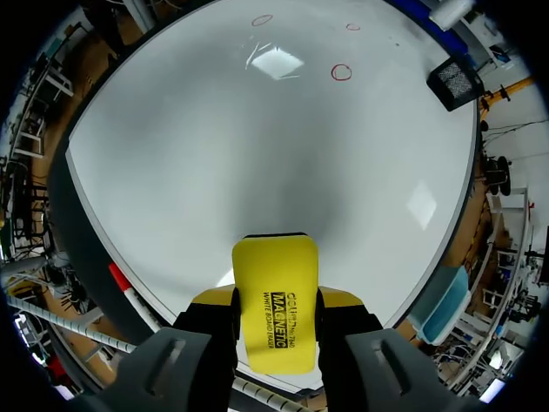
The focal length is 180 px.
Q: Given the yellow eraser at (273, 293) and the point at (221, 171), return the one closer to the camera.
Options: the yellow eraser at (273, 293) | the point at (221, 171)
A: the yellow eraser at (273, 293)
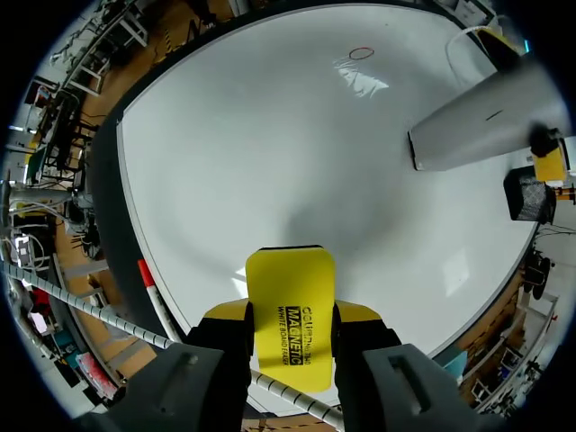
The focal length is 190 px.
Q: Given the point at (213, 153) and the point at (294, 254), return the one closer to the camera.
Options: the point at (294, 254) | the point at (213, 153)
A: the point at (294, 254)
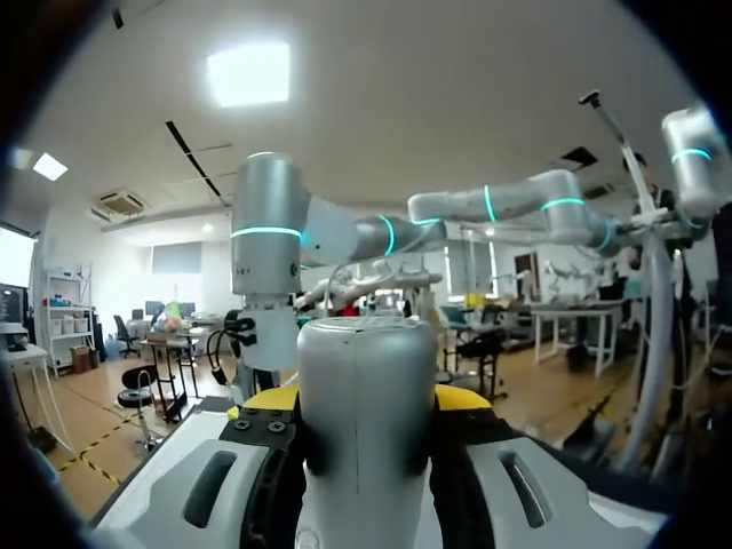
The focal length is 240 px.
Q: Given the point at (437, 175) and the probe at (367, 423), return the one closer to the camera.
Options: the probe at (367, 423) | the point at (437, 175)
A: the probe at (367, 423)
